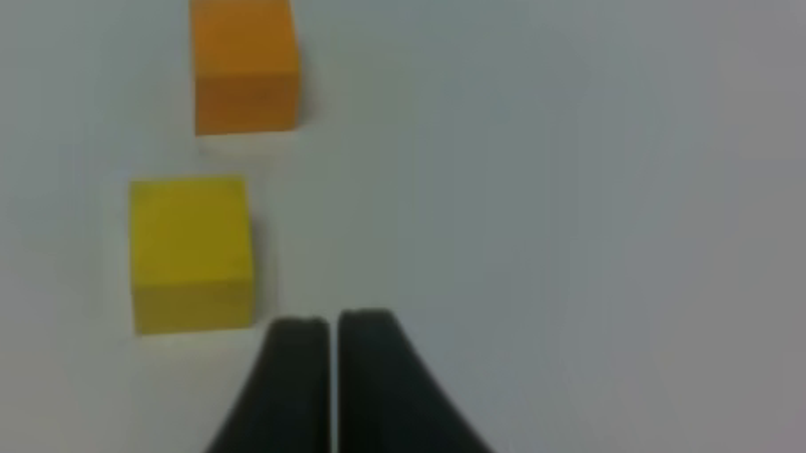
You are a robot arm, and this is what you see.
which way to nudge the arm for the orange cube seen at 244,61, left or right left
Where along the depth axis is the orange cube seen at 244,61, counting from the camera? Use millimetres. 410
